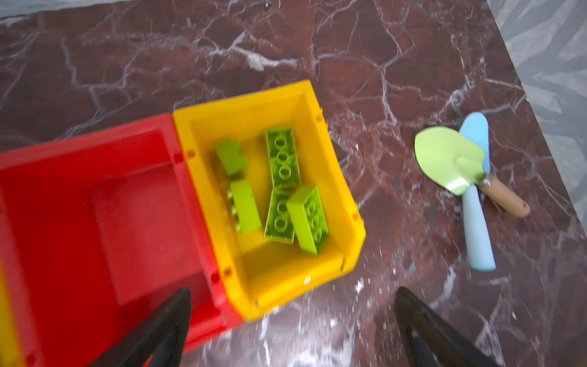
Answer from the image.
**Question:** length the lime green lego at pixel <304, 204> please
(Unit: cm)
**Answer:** 6.8 centimetres

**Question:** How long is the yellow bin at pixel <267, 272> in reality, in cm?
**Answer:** 18.1 centimetres

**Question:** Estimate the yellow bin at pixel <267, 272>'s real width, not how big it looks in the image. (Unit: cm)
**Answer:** 11.8 centimetres

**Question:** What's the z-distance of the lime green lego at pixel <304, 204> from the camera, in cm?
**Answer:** 20.4 centimetres

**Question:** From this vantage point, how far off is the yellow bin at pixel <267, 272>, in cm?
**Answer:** 22.9 centimetres

